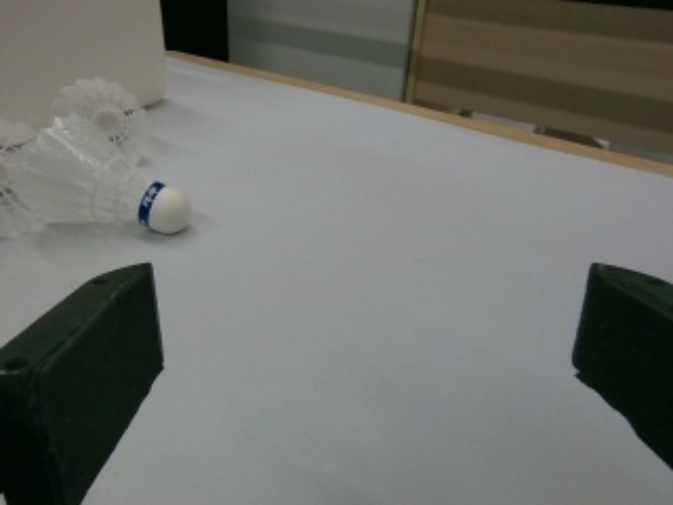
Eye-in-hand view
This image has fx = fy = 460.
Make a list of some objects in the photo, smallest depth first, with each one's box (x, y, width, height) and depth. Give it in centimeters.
- white shuttlecock: [21, 116, 170, 118], 24.2 cm
- white shuttlecock: [53, 78, 94, 86], 31.2 cm

